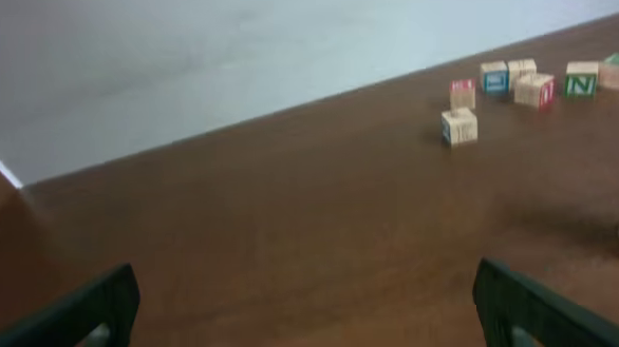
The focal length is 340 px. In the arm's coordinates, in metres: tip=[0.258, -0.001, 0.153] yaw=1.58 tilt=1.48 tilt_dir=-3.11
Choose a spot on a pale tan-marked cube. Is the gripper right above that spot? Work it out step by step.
Pale tan-marked cube: pixel (533, 92)
Going straight down, the gripper lands: below the image
Gap right in the image ≈ 0.245 m
Gap up in the image ≈ 0.329 m
Image right, in the arm's axes = (cos(yaw), sin(yaw)) = (cos(1.58), sin(1.58)) = (-0.009, 1.000)
Image up, in the arm's axes = (-sin(yaw), cos(yaw)) = (-1.000, -0.009)
Move = gap right × image right + gap up × image up = 0.245 × (-0.009, 1.000) + 0.329 × (-1.000, -0.009) = (-0.331, 0.242) m
Goal = tip + move = (0.258, -0.001) + (-0.331, 0.242) = (-0.073, 0.241) m
Distance to move = √((-0.331)² + 0.242²) = 0.410 m
Lined up (within 0.02 m)? 0.410 ≥ 0.02, so no
